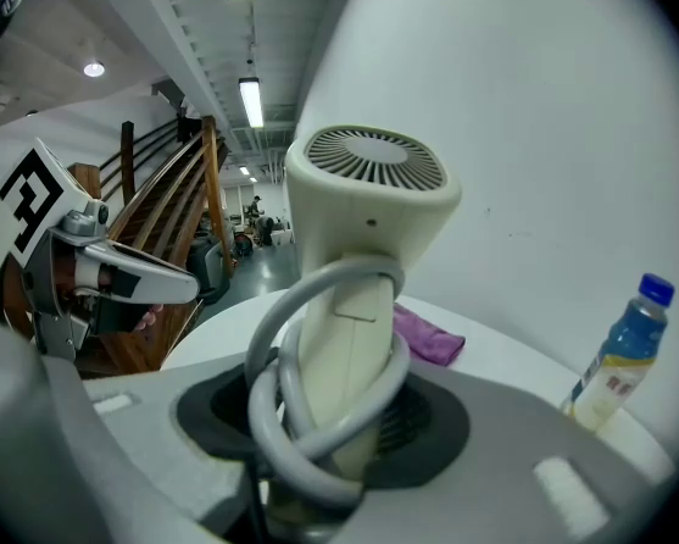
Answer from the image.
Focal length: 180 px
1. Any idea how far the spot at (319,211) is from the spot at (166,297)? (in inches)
about 6.3 inches
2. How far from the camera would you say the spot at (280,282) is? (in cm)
about 242.3 centimetres
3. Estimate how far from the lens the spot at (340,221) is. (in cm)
about 6.7 centimetres
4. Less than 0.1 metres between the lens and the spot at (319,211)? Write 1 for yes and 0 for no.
1
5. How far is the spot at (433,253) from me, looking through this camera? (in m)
about 0.498 metres
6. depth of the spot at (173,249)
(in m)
about 1.259 metres
